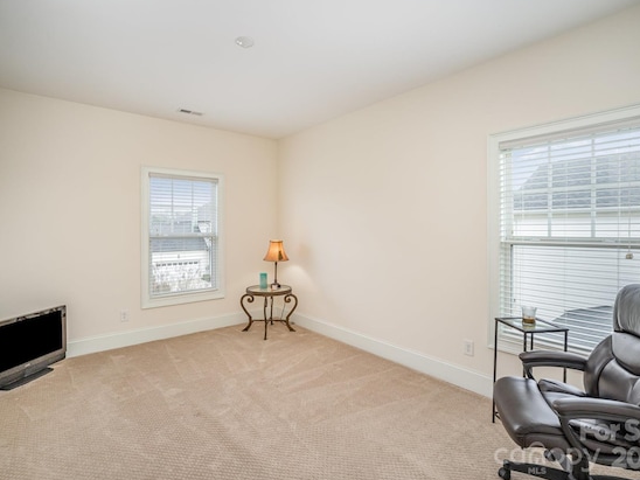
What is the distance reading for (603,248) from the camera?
7.39 feet

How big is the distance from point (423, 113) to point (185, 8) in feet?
6.91

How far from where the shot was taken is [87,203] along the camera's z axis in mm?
3785

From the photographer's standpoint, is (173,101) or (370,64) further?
(173,101)

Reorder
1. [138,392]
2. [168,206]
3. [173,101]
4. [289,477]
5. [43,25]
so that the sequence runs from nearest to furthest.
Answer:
[289,477] → [43,25] → [138,392] → [173,101] → [168,206]

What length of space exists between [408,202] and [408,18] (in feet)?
5.30

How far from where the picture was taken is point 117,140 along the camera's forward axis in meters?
3.94

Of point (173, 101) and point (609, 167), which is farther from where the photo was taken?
point (173, 101)

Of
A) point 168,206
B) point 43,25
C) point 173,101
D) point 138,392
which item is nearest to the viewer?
point 43,25

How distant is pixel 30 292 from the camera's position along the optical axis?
349 cm

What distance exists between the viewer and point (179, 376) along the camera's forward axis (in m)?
3.22

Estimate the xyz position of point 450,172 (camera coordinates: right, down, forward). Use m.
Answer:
(1.14, -0.59, 3.03)

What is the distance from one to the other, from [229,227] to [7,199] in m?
2.25

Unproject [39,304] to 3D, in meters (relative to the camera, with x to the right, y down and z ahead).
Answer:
(-2.79, 0.64, 3.55)

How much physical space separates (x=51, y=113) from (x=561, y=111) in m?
4.51

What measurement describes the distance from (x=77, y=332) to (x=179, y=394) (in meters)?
1.68

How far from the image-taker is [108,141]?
12.7ft

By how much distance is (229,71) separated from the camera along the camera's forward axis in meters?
2.96

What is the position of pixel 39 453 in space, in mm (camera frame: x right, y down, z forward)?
(-1672, 1273, 2127)

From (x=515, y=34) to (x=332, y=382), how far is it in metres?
3.01

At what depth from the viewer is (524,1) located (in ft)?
6.63

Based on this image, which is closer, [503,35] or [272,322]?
[503,35]

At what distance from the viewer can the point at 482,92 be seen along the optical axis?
280cm
